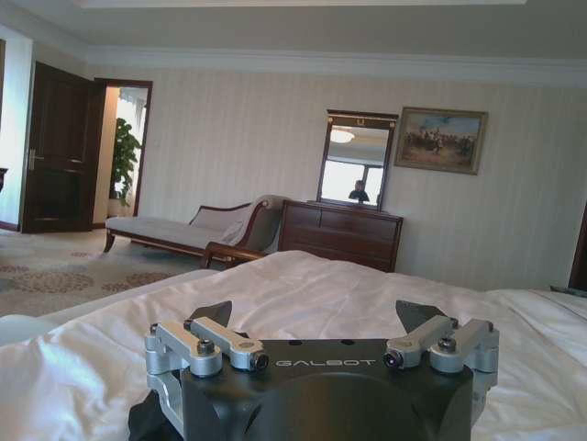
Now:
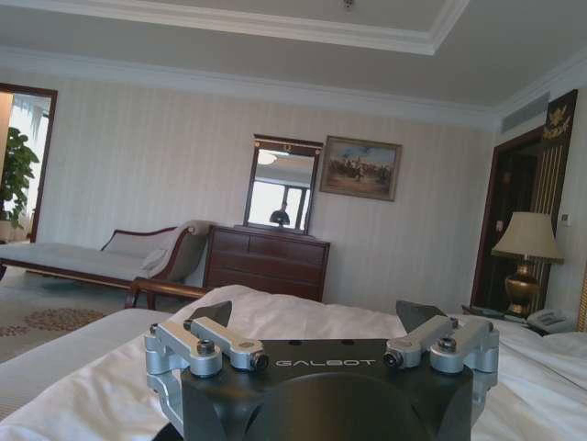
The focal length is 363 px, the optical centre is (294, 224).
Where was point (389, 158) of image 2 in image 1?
[472, 127]
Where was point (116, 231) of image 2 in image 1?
[201, 207]
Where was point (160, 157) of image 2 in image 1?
[239, 137]
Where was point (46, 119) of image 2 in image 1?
[144, 109]
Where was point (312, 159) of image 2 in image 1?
[386, 132]
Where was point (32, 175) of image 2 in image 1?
[136, 160]
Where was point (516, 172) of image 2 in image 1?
out of view
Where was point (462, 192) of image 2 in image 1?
[562, 162]
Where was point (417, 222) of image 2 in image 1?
[504, 197]
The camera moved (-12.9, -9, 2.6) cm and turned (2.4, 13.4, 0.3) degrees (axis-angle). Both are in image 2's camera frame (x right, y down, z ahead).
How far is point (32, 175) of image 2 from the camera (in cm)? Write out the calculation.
In image 1: (136, 160)
Lens distortion: small
With the camera's turn undone = (136, 160) rotated by (-2.4, -13.4, -0.3) degrees = (23, 169)
Parallax in x = 23 − 32 = -9 px, too small to triangulate
Depth by eye ≈ 446.8 cm
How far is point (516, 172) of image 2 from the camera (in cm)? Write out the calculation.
In image 1: out of view, so can't triangulate
Depth by eye ≈ 338.4 cm
